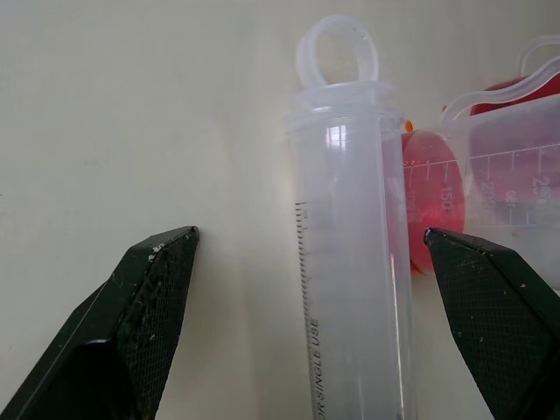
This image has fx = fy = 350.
camera depth of point [309, 137]:
0.108 m
depth to point [101, 227]:
0.090 m
depth of point [465, 286]:
0.080 m
camera depth of point [271, 234]:
0.113 m
